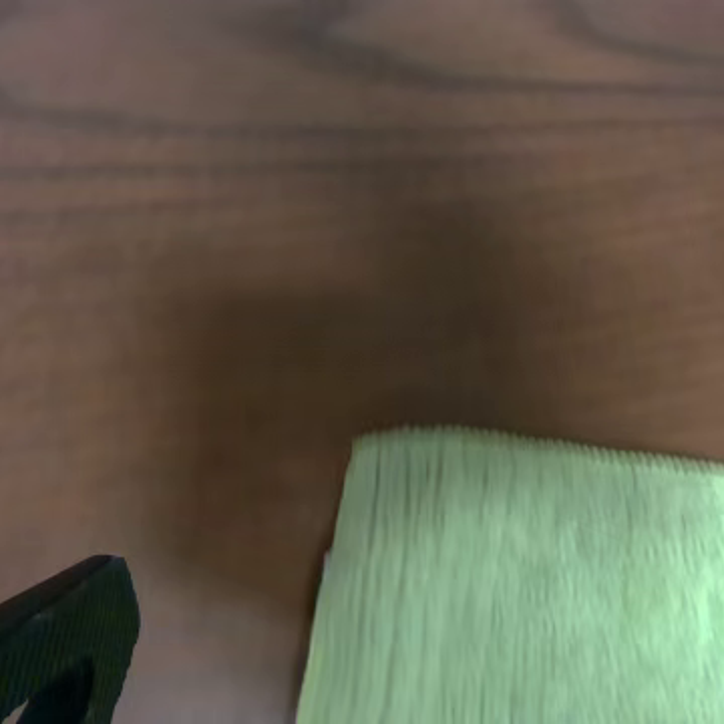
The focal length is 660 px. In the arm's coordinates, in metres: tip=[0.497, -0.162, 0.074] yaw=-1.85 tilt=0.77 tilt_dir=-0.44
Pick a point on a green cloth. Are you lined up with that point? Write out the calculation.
Green cloth: at (539, 562)
Going straight down, the gripper lands at: (378, 580)
Gap right in the picture ≈ 0.044 m
Gap up in the picture ≈ 0.005 m
Picture right, in the arm's axes = (cos(yaw), sin(yaw)) = (cos(-1.85), sin(-1.85)) = (-0.276, -0.961)
Picture up, in the arm's axes = (-sin(yaw), cos(yaw)) = (0.961, -0.276)
Move = gap right * picture right + gap up * picture up = 0.044 * (-0.276, -0.961) + 0.005 * (0.961, -0.276) = (-0.007, -0.044) m
Goal = tip + move = (0.497, -0.162) + (-0.007, -0.044) = (0.490, -0.206) m
Length of the move = sqrt((-0.007)^2 + (-0.044)^2) = 0.045 m
Lined up (within 0.02 m)? 0.045 >= 0.02, so no
